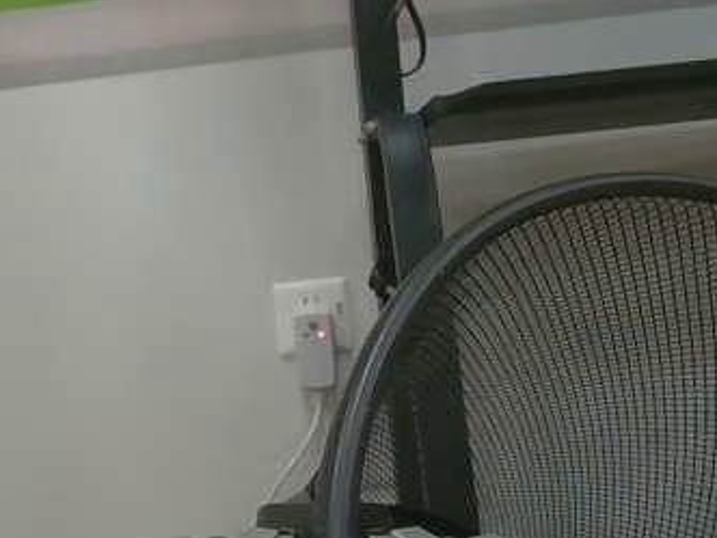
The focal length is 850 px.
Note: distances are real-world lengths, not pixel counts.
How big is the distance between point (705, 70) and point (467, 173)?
13.02 inches

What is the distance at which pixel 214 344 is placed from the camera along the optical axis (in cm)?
98.5

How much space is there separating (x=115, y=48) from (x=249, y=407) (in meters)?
0.44

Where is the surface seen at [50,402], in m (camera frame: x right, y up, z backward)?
(-0.365, -0.159, -0.975)

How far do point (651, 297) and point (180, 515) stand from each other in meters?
0.61

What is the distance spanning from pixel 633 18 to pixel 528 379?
0.42m

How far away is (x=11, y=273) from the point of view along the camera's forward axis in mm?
964

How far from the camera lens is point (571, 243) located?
1.00m

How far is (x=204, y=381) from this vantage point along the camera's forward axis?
3.235 feet

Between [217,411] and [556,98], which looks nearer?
[556,98]

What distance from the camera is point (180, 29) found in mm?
964

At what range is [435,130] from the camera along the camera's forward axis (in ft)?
2.58

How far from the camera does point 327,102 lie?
0.98m

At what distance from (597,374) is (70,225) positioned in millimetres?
637

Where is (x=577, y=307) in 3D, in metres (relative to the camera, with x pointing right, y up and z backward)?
(0.251, -0.046, -1.009)

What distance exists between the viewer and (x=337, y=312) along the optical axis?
3.227 feet

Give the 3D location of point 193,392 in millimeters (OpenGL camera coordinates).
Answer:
(-195, -145, -986)

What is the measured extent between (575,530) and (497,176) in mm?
427

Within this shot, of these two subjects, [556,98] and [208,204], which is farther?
[208,204]

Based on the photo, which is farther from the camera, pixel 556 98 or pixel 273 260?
pixel 273 260

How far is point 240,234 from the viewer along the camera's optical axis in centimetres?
98.2
